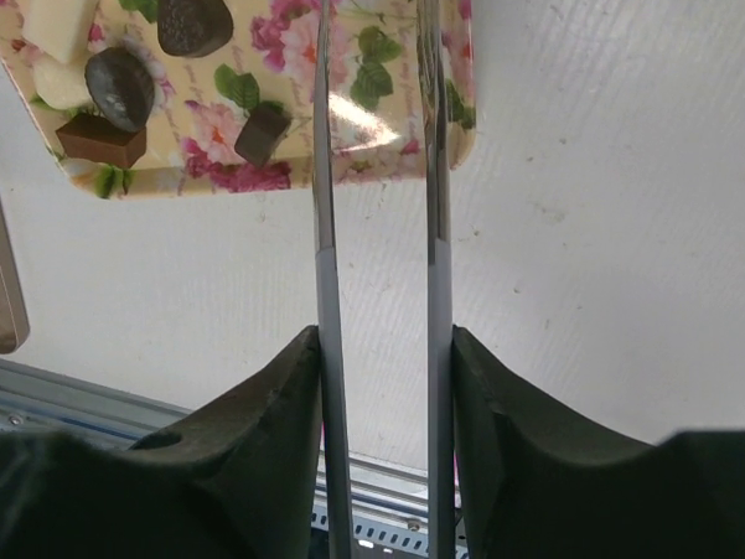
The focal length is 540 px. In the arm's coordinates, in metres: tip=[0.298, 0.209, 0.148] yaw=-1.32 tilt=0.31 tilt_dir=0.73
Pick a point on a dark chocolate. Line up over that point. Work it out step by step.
Dark chocolate: at (196, 25)
Going straight down, the gripper lands at: (427, 160)
Offset right in the picture ≈ -0.095 m
Offset up in the picture ≈ 0.057 m
Picture right, in the arm's axes = (cos(yaw), sin(yaw)) = (cos(-1.32), sin(-1.32)) = (0.248, -0.969)
Picture up, in the arm's axes = (-sin(yaw), cos(yaw)) = (0.969, 0.248)
Move = offset right · picture right + offset up · picture up = -0.095 · (0.248, -0.969) + 0.057 · (0.969, 0.248) = (0.032, 0.106) m
Target = tip + move = (0.298, 0.209) + (0.032, 0.106) = (0.330, 0.315) m
Distance to move = √(0.032² + 0.106²) = 0.111 m
Already lined up (within 0.02 m)? 0.111 ≥ 0.02, so no
